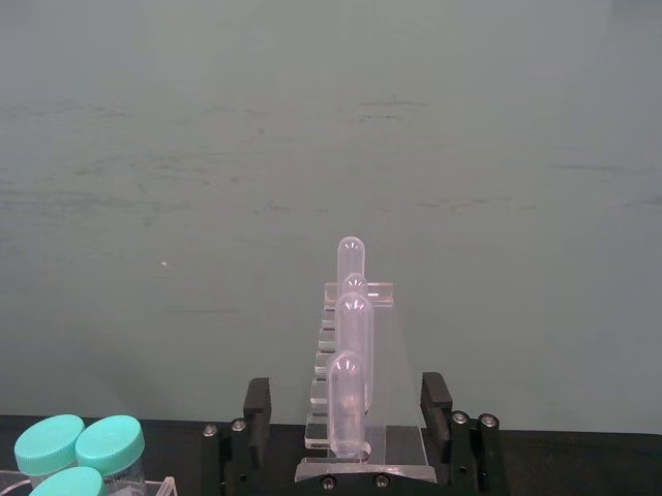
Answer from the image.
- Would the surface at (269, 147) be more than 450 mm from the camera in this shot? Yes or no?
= yes
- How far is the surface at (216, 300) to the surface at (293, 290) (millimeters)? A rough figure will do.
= 129
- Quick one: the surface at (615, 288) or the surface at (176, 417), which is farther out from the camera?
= surface at (176, 417)
